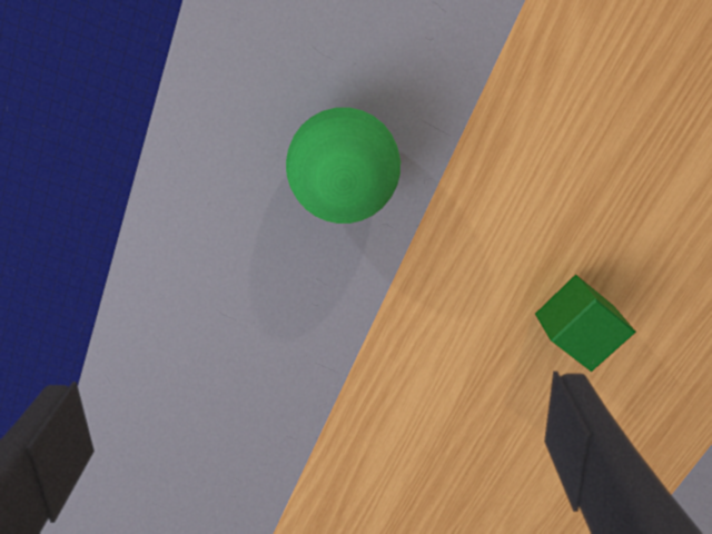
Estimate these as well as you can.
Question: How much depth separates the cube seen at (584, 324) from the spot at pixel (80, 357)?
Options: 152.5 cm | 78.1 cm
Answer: 78.1 cm

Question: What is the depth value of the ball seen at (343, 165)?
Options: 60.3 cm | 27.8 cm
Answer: 27.8 cm

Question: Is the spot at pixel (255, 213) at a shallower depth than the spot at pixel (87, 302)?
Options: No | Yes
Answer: Yes

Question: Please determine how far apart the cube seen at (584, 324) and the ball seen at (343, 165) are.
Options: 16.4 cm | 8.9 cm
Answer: 16.4 cm

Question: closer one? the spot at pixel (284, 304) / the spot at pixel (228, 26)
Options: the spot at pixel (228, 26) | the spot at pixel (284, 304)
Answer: the spot at pixel (228, 26)

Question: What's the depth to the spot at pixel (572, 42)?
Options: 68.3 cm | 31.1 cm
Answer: 31.1 cm

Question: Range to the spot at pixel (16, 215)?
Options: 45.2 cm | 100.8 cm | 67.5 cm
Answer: 100.8 cm

